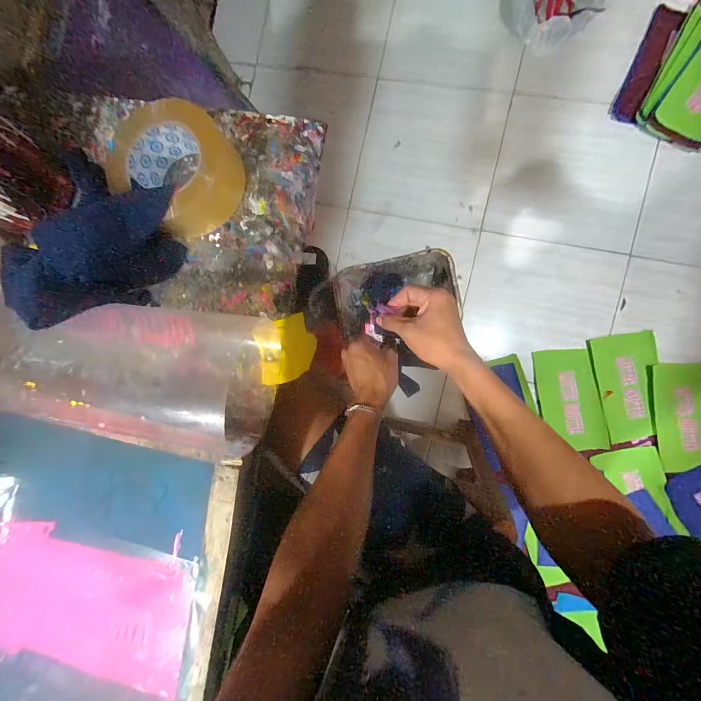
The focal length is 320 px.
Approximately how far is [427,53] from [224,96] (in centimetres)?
63.7

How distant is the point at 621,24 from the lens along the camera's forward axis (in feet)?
3.006

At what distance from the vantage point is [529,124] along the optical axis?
983mm

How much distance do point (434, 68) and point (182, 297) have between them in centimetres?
113.0

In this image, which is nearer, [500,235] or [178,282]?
[178,282]

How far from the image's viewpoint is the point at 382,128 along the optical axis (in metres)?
1.026

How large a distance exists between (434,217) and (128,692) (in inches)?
45.69

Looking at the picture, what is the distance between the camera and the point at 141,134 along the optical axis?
0.332 metres

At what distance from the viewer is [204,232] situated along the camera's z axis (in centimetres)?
36.9

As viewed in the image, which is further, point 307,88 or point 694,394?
point 307,88

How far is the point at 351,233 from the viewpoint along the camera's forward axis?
3.425 ft

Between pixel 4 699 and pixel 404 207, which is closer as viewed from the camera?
pixel 4 699

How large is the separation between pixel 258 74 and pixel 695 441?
172.0 cm

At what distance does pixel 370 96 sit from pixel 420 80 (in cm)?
16.3

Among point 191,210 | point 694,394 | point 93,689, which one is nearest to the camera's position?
point 191,210

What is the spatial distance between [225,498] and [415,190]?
100.7 cm

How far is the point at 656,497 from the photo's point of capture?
36.32 inches

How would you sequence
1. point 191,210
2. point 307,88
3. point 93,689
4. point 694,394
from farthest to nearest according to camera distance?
point 307,88 > point 694,394 > point 93,689 > point 191,210

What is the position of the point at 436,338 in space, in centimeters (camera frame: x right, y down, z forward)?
(10.0, -1.4, 37.7)

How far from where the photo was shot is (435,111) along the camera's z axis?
1.011 meters

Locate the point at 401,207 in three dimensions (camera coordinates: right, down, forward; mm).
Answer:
(160, -451, 1026)

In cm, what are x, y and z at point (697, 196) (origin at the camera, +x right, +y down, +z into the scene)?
(95.9, -42.4, 89.6)

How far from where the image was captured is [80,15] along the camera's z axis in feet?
1.893
